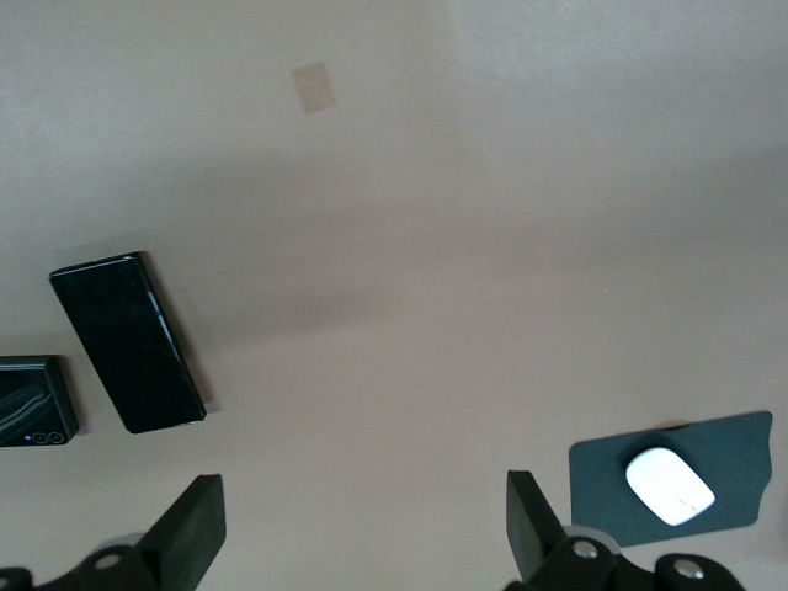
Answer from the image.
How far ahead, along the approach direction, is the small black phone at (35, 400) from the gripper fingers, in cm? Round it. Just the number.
24
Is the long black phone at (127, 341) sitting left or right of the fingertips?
left
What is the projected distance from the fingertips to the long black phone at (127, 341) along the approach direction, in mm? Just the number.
228
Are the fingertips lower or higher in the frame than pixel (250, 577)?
higher
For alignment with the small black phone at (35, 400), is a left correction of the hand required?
yes
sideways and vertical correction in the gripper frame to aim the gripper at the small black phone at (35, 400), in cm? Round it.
30 to the left, 4 down
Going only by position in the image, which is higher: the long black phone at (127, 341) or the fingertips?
the long black phone at (127, 341)
